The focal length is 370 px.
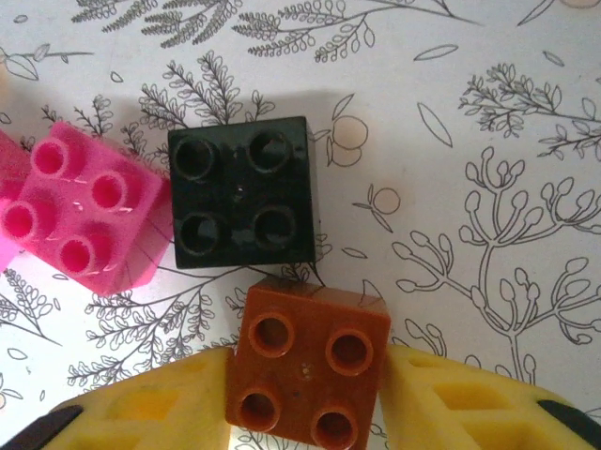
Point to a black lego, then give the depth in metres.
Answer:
(242,191), 0.080 metres

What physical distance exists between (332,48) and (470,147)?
44 mm

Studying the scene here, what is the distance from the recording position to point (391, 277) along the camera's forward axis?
0.095m

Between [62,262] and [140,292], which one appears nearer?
[62,262]

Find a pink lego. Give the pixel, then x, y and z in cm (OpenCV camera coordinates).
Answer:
(89, 220), at (-4.9, -0.1, 8.3)

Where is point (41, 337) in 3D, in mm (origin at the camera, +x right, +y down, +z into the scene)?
(-78, 33, 107)

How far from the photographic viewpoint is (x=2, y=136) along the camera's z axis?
0.338 ft

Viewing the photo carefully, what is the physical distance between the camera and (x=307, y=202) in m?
0.078

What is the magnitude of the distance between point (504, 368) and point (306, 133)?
76mm

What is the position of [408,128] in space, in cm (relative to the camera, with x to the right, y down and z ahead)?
(2.7, -2.5, 9.4)

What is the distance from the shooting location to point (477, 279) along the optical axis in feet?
0.303

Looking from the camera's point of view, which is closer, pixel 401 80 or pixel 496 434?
pixel 496 434

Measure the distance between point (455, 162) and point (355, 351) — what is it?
53 millimetres

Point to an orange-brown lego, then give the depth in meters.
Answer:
(310, 361), 0.077 meters

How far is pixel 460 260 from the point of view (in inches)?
3.66

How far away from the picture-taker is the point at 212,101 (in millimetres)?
101

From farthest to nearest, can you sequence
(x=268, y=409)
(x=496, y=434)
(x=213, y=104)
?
(x=213, y=104)
(x=268, y=409)
(x=496, y=434)

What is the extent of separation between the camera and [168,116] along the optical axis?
4.04 inches

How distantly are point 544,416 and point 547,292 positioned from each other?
41 millimetres

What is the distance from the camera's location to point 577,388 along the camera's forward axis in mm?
89
